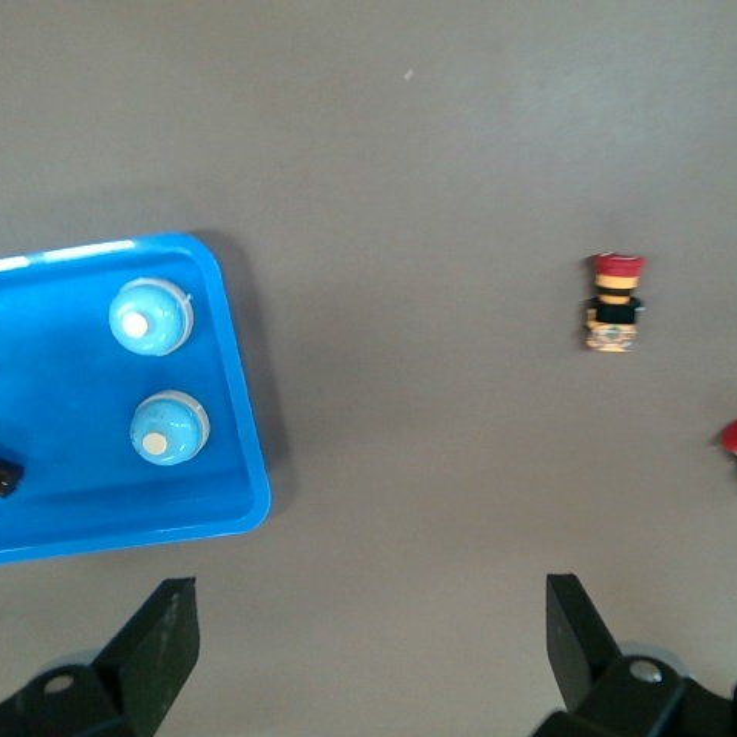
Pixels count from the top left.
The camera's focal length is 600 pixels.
sideways alignment to the tray @ column 247, row 446	left 0.12 meters
the tray @ column 247, row 446 forward offset from the gripper tips along the gripper's pointing direction	0.34 meters
